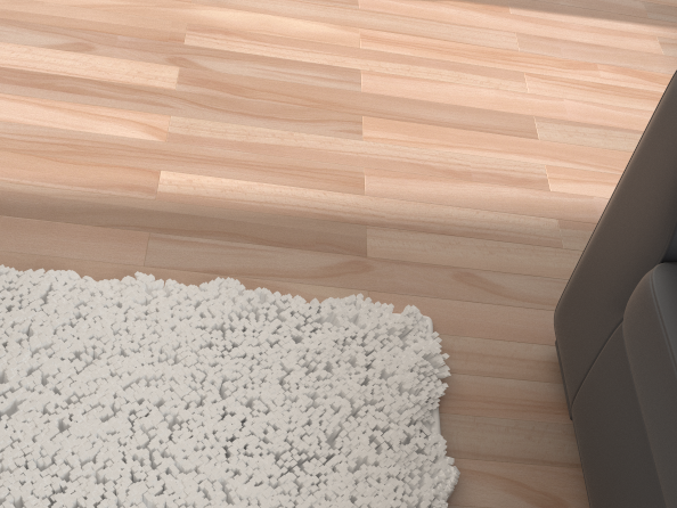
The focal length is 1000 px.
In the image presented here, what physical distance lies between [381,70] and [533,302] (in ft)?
2.40

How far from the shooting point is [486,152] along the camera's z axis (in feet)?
7.30

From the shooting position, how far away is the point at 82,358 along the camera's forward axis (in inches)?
64.7

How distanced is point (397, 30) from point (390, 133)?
1.34ft

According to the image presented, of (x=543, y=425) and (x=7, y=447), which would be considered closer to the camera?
(x=7, y=447)

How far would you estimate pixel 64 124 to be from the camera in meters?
2.05

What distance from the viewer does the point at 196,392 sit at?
5.38 ft

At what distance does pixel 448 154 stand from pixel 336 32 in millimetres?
472

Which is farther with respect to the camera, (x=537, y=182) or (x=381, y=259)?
(x=537, y=182)

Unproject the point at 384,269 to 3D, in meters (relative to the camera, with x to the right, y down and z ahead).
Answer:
(0.09, 0.03, 1.93)

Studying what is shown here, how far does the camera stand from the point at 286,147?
2120 mm

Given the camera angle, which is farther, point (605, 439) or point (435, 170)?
point (435, 170)

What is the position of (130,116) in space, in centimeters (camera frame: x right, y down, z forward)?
(-44, -29, 210)

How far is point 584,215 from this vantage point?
7.02 ft

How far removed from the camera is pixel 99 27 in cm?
228

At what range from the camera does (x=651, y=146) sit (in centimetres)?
147

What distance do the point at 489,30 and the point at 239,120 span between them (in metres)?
0.79

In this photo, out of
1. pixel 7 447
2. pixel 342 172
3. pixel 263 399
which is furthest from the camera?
pixel 342 172

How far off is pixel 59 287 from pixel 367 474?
24.1 inches

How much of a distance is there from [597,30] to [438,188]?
865mm

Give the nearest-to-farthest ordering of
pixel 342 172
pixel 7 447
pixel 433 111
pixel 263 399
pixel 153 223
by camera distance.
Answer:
pixel 7 447, pixel 263 399, pixel 153 223, pixel 342 172, pixel 433 111

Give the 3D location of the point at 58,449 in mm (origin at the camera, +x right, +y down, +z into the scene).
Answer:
(-416, 289, 1528)

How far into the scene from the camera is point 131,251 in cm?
186
